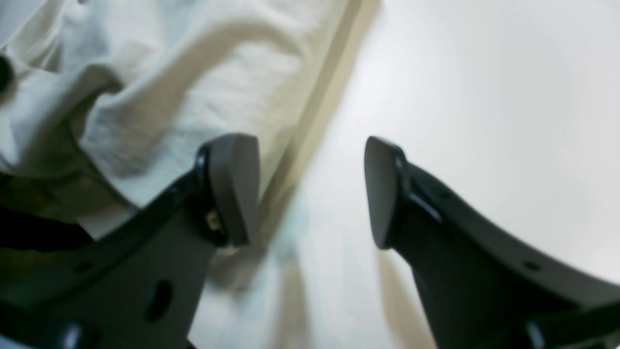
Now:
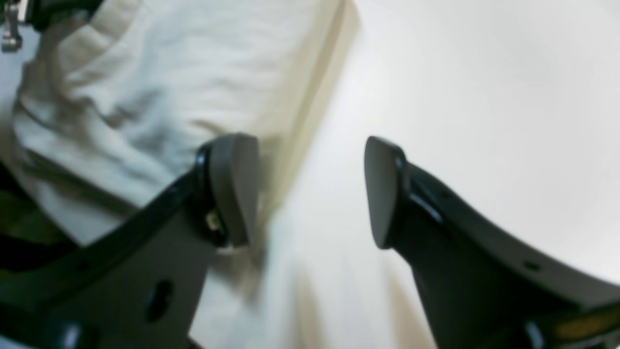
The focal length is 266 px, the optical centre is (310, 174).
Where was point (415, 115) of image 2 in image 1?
[497, 152]
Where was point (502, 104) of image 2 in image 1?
[609, 146]
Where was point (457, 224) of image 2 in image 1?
on the gripper
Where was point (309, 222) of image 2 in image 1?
[362, 270]
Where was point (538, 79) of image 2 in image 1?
out of view
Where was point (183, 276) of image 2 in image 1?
on the gripper
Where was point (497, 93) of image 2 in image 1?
[604, 131]
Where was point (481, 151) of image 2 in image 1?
[580, 203]
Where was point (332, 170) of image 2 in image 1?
hidden
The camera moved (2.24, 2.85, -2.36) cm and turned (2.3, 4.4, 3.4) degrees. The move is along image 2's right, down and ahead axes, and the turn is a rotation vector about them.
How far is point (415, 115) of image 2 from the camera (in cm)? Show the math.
In image 1: (497, 152)
Lens distortion: small
Without the rotation = (497, 152) rotated by (-2.3, -4.4, -3.4) degrees = (466, 154)
Parallax in x = 466 - 415 = 51 px
Pixels from centre = 466 - 310 = 156 px
Depth = (focal length × move right - pixels from centre × move ahead) / parallax = (266 × 2.24 - 156 × (-2.36)) / 51 = (595.84 - (-368.16)) / 51 = 964 / 51 = 18.9 cm
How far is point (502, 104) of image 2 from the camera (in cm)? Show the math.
In image 1: (609, 146)
Lens distortion: too large to triangulate
Depth by eye ≈ 18.1 cm
